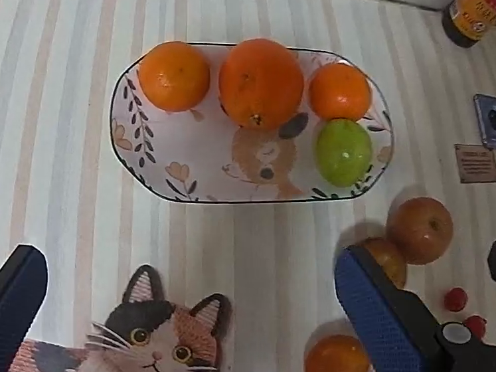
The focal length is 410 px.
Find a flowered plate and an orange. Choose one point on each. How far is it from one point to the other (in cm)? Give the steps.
Flowered plate: at (194, 155), depth ≈ 37.3 cm
Orange: at (172, 72), depth ≈ 34.4 cm
Offset in the image plane ≈ 7.5 cm
Depth offset = 37.3 − 34.4 = 2.9 cm
Straight-line distance = √(offset in the image plane² + depth offset²) = √(7.5² + 2.9²) = 8.0 cm
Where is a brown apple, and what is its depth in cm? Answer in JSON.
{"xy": [419, 228], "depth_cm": 31.7}
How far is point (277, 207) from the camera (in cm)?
36.8
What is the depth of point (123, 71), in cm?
40.7
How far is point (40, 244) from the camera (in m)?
0.338
